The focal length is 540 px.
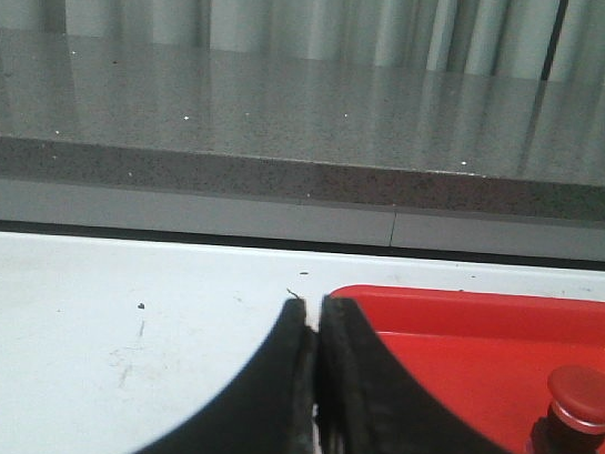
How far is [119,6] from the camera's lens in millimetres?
1093

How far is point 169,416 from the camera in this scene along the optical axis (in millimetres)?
342

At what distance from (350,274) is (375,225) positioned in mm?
63

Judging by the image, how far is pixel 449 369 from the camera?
0.399 metres

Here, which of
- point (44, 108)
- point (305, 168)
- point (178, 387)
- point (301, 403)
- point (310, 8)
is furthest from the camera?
point (310, 8)

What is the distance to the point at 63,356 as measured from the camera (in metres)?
0.384

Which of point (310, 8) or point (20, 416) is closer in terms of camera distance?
point (20, 416)

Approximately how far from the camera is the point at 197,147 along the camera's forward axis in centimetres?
52.1

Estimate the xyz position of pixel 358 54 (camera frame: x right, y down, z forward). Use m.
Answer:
(0.115, -0.357, 1.119)

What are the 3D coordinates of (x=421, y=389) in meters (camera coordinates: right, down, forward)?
(0.018, 0.024, 0.083)

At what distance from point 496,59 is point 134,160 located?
883 millimetres

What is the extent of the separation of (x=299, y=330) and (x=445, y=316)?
346 millimetres

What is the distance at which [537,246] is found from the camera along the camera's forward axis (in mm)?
557

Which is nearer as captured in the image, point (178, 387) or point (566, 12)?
point (178, 387)

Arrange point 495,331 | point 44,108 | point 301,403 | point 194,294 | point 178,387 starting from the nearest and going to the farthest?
point 301,403 < point 178,387 < point 495,331 < point 194,294 < point 44,108

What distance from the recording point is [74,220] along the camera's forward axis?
0.547m

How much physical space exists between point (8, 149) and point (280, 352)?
1.629 ft

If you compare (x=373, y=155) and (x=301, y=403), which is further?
(x=373, y=155)

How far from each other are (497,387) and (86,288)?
331 millimetres

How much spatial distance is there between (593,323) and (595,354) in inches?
0.94

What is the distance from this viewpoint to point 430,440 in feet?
0.225

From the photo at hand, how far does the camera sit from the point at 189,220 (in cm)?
54.5

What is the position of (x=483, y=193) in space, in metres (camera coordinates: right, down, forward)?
(0.175, -0.032, 0.520)
